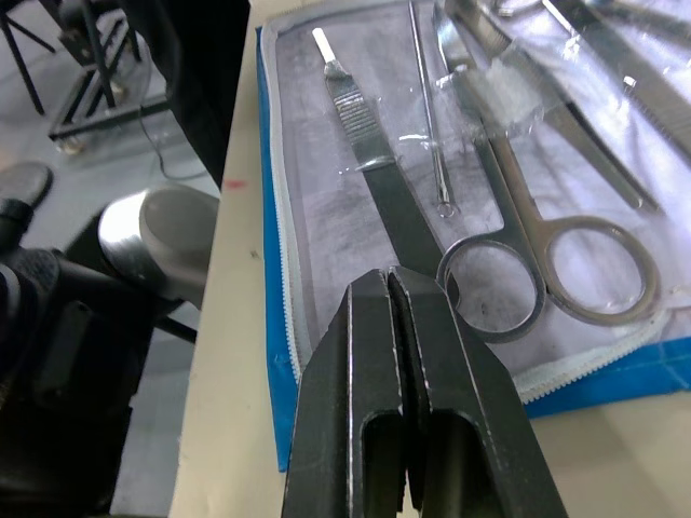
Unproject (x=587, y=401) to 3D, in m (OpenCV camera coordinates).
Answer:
(0.047, 0.028, 0.081)

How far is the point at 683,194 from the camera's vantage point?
103 millimetres

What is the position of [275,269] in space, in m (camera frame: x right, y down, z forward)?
(-0.019, 0.003, 0.115)

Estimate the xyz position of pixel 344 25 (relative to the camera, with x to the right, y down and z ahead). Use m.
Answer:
(0.000, -0.101, 0.183)

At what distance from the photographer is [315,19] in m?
0.19

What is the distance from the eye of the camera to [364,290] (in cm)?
9.1

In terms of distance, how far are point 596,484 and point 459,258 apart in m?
0.05

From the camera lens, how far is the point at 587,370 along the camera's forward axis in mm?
83

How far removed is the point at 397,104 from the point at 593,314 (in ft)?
0.31

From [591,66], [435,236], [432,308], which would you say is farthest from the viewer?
[591,66]

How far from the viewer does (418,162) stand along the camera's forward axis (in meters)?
0.13

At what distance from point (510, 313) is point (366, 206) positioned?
0.05 metres

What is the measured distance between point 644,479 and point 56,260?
275 millimetres

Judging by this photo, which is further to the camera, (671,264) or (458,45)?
(458,45)

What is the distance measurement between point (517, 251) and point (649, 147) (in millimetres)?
50

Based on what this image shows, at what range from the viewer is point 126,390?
24.6 cm

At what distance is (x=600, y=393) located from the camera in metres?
0.08

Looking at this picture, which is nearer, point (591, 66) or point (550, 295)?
point (550, 295)

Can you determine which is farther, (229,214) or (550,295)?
(229,214)

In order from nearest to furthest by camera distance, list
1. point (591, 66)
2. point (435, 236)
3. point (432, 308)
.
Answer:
point (432, 308), point (435, 236), point (591, 66)

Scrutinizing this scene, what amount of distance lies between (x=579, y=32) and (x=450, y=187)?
0.09 metres

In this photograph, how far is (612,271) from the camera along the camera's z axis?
9.5cm

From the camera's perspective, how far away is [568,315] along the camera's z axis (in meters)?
0.09
